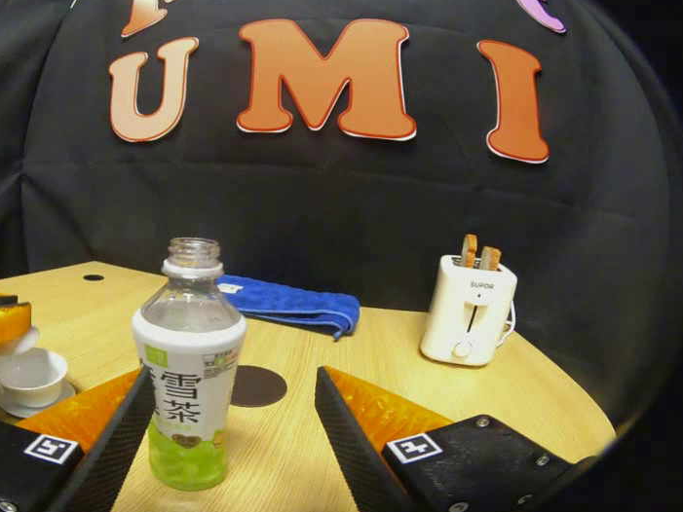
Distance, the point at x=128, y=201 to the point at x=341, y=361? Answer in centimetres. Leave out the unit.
63.2
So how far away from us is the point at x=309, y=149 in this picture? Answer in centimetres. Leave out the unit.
56.1
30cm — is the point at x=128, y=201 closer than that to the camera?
No.
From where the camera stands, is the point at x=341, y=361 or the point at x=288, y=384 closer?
point at x=288, y=384
